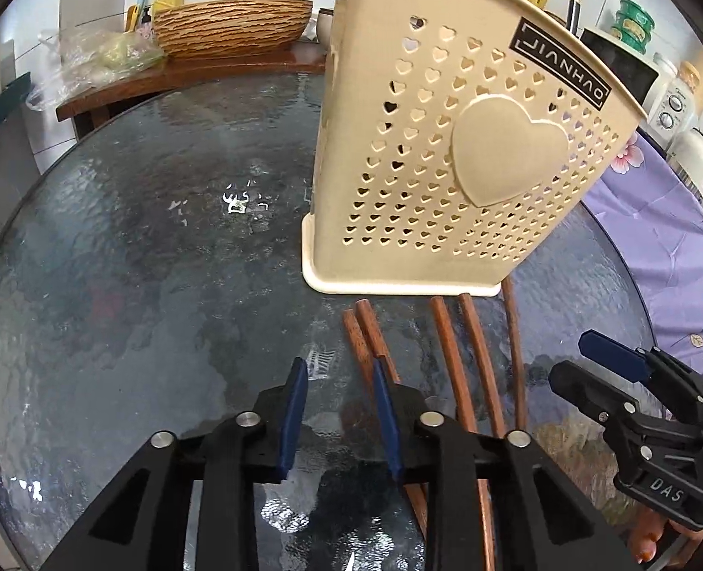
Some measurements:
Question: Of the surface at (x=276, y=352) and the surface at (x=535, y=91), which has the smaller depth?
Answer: The surface at (x=535, y=91).

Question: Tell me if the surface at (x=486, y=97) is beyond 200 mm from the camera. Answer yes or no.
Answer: No.

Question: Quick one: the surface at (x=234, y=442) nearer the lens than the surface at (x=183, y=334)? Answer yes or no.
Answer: Yes.

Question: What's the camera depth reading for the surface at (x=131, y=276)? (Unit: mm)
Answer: 136 mm.

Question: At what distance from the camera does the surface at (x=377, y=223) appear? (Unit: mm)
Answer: 120 mm.

